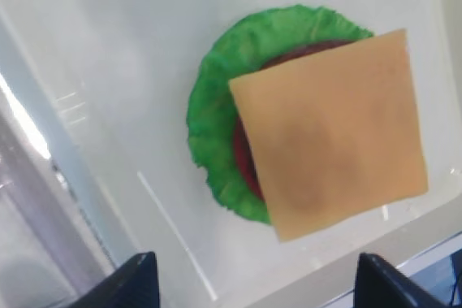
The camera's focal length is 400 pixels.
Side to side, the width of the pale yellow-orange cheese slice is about 8.3 cm.
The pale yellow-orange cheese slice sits 18.4 cm from the camera.
